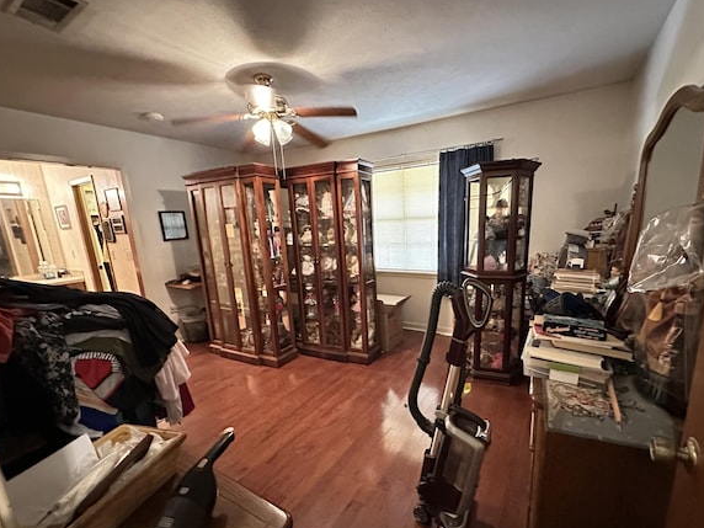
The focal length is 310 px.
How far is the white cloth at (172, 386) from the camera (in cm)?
137.7
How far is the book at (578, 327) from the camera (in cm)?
128.9
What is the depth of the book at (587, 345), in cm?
118.4
